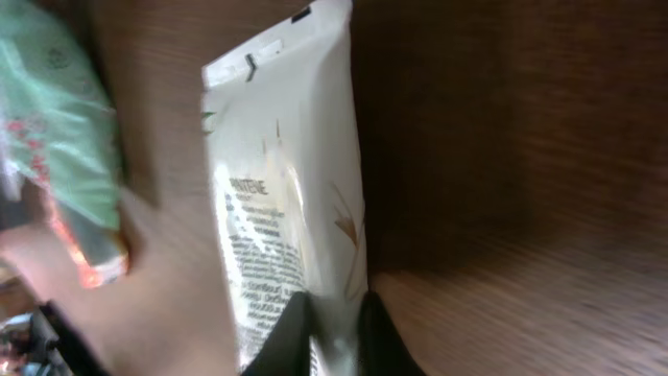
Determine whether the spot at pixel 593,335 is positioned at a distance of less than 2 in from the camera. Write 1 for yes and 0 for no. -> 0
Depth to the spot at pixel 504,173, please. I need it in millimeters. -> 77
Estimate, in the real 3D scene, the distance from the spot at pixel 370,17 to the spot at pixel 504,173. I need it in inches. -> 2.0
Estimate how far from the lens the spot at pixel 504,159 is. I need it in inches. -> 3.0
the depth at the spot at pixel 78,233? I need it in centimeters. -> 22.9
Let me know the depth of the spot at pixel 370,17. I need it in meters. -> 0.085
